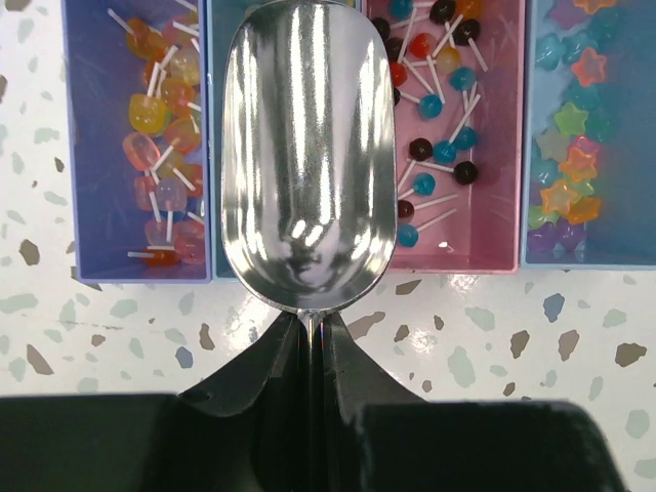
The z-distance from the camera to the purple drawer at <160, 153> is 9.9 inches.
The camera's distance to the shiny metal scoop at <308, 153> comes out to 5.0 inches.
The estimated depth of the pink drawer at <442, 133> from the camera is 9.7 inches.
